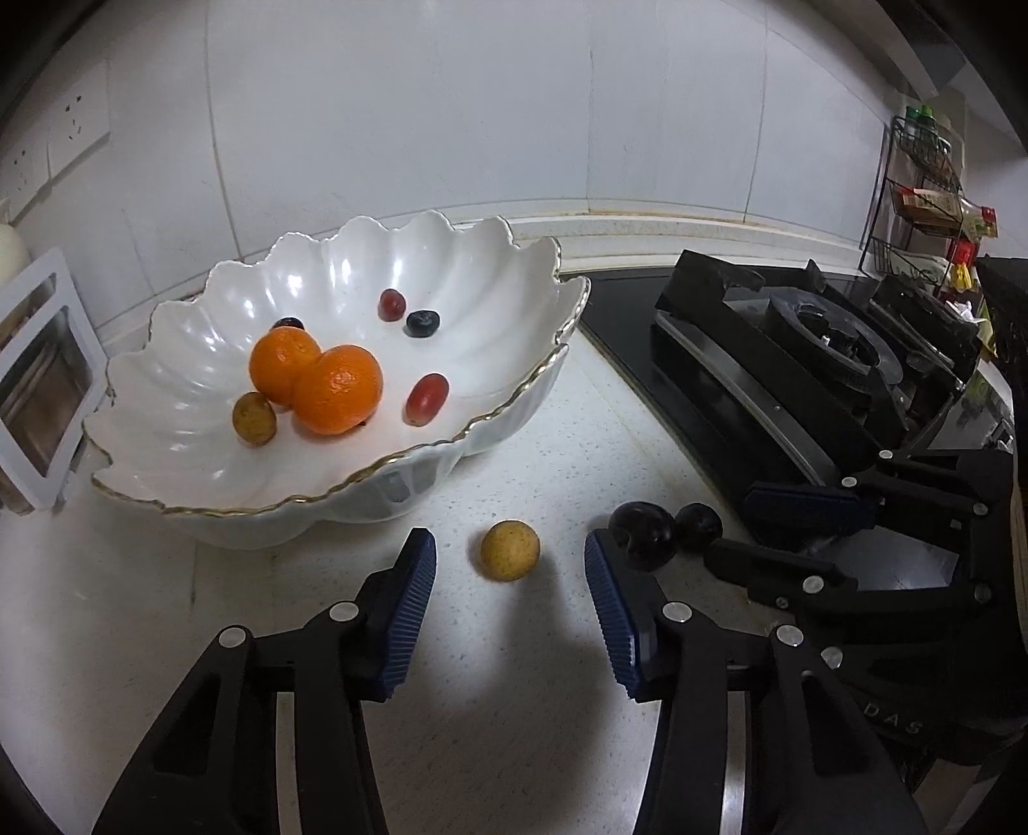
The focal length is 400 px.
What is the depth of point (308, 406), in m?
0.166
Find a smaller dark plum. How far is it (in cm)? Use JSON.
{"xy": [699, 525], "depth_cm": 14.7}
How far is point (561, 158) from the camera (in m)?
0.307
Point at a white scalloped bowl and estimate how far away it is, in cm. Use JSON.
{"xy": [514, 411], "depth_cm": 13.1}
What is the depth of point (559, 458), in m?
0.191
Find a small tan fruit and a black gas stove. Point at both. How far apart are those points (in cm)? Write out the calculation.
Small tan fruit: pixel (511, 551), depth: about 13.7 cm
Black gas stove: pixel (823, 347), depth: about 17.9 cm
Offset in the image plane: about 21.3 cm
Depth offset = 17.9 - 13.7 = 4.2 cm
Distance = sqrt(offset in the image plane^2 + depth offset^2) = sqrt(21.3^2 + 4.2^2) = 21.7 cm
